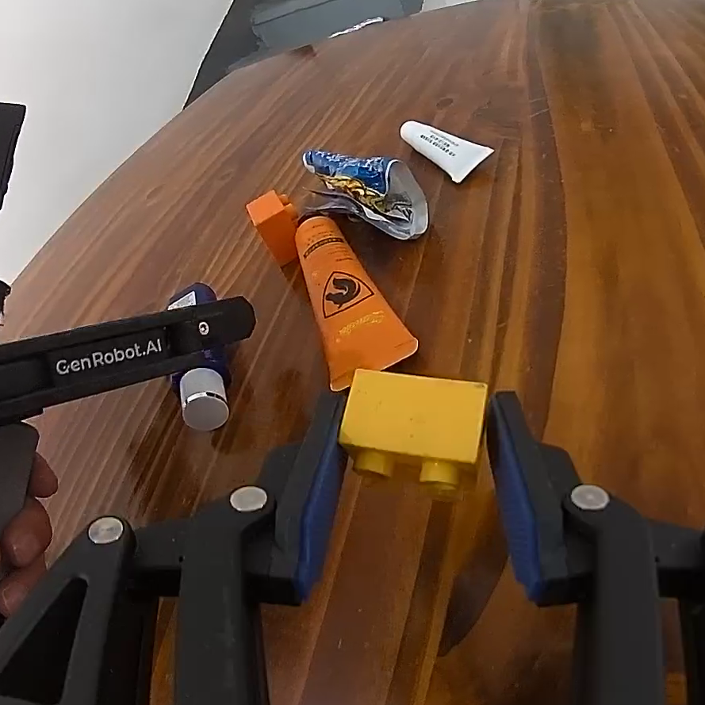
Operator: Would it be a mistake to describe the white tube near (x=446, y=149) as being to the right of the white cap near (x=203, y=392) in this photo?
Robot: no
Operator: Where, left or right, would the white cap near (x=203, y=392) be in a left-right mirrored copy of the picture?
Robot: right
